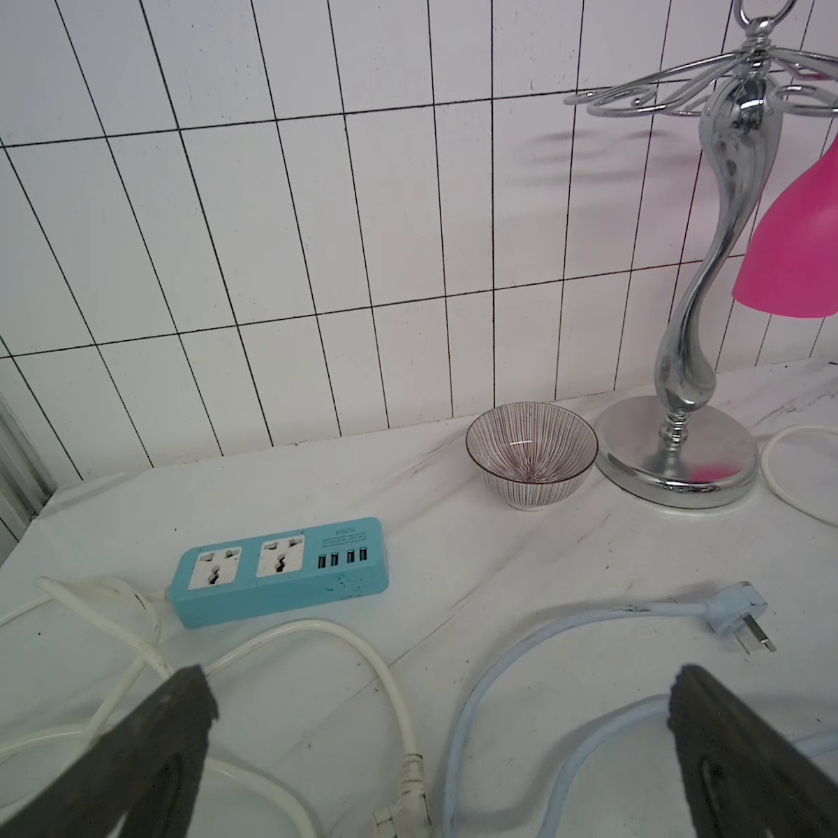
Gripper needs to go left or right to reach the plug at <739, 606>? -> Right.
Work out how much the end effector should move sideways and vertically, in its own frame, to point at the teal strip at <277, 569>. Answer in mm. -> Left by 109 mm, down by 157 mm.
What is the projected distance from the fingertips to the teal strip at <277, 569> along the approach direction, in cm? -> Around 19.8 cm.
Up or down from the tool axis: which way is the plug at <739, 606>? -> Down.
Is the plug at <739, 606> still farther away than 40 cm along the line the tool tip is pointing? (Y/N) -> N.
